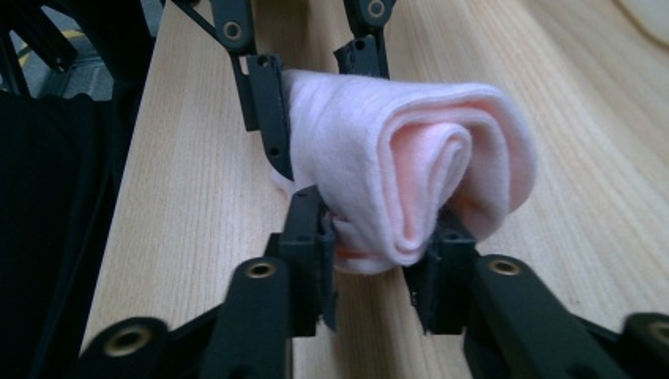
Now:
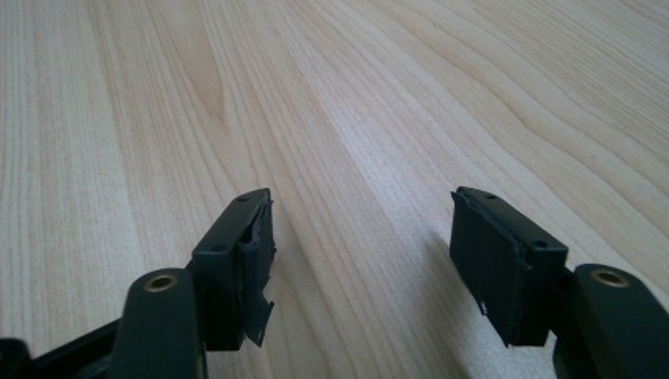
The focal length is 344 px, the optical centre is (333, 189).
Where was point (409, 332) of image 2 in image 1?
out of view
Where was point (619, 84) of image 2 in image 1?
out of view
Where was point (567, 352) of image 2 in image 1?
on the gripper
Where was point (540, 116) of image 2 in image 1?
out of view
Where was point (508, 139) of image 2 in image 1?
out of view
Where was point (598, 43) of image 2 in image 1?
out of view
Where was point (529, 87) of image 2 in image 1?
out of view
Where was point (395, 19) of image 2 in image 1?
out of view
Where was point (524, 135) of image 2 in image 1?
out of view
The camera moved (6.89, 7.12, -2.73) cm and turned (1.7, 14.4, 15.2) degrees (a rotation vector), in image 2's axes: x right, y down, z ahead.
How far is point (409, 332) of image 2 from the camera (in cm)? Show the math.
In image 1: out of view, so can't triangulate
Depth by eye ≈ 9.6 cm
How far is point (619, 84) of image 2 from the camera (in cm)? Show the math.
In image 1: out of view, so can't triangulate
Depth by eye ≈ 14.6 cm
